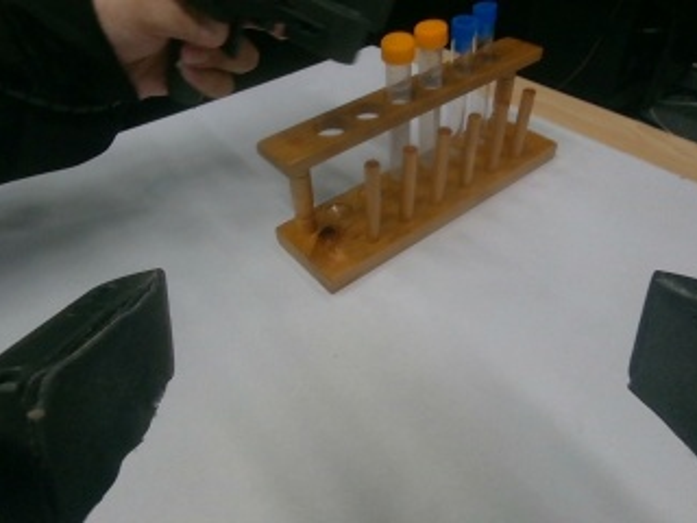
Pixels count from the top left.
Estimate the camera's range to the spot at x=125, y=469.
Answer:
Around 0.24 m
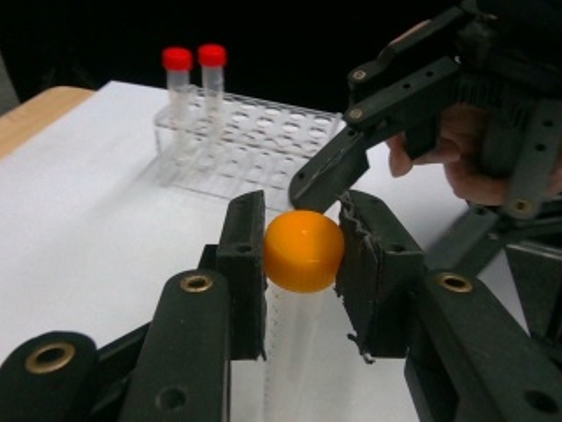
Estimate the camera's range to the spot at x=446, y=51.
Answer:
Around 0.18 m
